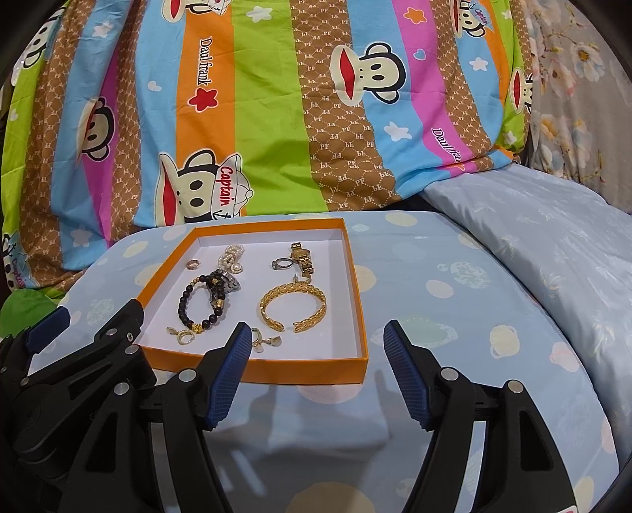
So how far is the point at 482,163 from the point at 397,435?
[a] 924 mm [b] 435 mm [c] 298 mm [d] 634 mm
d
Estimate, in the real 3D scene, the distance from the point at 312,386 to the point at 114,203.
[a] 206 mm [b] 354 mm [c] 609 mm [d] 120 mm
c
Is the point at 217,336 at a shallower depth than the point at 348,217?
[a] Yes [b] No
a
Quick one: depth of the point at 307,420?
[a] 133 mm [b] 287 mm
a
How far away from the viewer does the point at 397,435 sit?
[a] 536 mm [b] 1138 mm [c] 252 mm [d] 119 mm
d
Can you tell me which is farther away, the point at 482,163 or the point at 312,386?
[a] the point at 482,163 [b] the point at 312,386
a
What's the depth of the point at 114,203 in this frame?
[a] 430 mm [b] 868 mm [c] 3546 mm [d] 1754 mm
a
